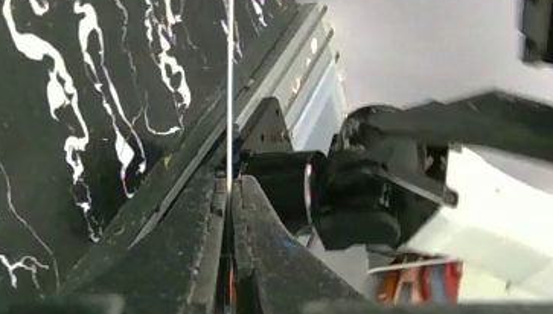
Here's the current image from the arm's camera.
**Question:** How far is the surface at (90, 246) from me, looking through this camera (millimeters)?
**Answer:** around 344 mm

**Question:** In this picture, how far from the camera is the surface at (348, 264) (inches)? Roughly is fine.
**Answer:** around 28 in

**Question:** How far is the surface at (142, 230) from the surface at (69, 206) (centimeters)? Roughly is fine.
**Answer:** around 7 cm

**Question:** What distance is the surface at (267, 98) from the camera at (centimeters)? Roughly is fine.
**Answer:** around 56 cm

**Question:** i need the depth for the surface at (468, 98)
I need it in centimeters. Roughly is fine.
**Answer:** around 28 cm

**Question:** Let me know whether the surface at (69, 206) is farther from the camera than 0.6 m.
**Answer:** no

